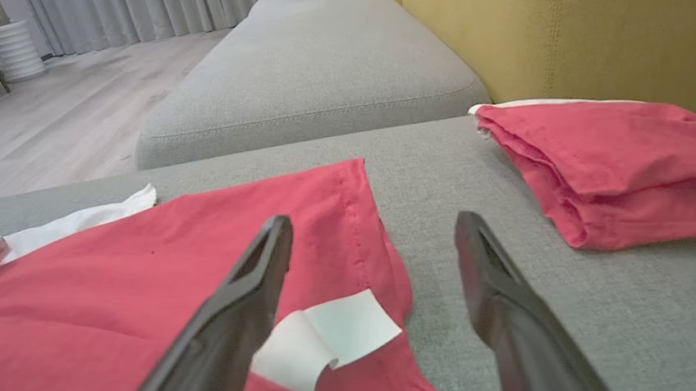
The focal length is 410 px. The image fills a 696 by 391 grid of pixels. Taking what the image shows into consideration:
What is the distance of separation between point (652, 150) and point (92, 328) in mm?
285

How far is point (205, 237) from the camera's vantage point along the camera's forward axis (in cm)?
21.9

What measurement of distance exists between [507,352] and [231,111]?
57.7cm

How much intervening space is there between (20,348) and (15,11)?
393.2 cm

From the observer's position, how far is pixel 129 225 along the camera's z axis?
239 millimetres

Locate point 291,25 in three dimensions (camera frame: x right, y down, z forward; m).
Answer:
(-0.134, -0.408, 0.976)

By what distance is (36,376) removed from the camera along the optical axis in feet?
0.491

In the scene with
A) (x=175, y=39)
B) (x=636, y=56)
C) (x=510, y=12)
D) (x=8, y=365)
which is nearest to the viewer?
(x=8, y=365)

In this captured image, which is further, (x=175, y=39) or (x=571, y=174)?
(x=175, y=39)

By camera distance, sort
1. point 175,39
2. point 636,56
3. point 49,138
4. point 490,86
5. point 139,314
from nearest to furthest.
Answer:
1. point 139,314
2. point 636,56
3. point 490,86
4. point 49,138
5. point 175,39

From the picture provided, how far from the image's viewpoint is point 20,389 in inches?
5.70

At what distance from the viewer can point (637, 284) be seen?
190mm

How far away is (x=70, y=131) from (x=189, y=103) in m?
1.417

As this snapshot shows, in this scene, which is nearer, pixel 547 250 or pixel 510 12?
pixel 547 250

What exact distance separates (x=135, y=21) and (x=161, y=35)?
0.208m

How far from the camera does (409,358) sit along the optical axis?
0.522ft

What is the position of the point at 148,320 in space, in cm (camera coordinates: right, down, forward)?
(-8.5, 5.3, 17.5)

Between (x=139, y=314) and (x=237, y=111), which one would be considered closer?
(x=139, y=314)

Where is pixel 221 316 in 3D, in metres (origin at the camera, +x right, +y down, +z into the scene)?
(-0.024, 0.023, 0.077)

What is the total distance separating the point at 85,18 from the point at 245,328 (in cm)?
410.5

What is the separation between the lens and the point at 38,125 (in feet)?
6.103

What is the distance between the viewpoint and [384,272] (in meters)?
0.178

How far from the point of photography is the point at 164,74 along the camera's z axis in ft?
7.733
